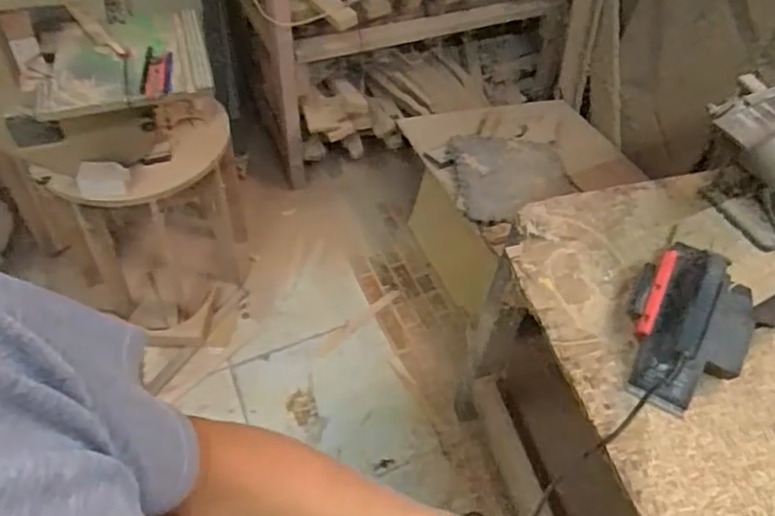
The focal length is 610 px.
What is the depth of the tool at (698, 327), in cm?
80.5
